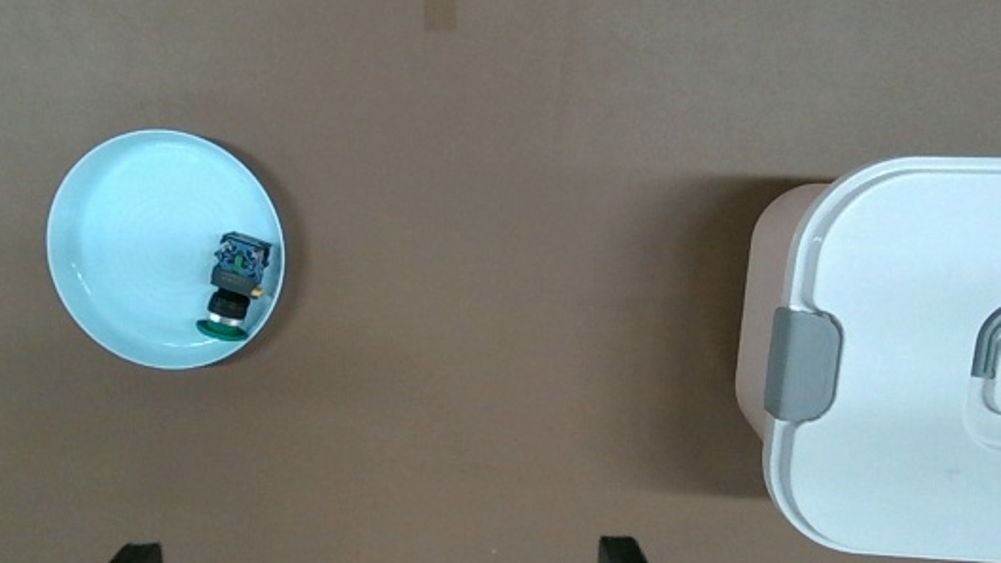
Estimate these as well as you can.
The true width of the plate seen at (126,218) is 187 millimeters.
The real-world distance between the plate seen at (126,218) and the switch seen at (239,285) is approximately 113 millimeters.
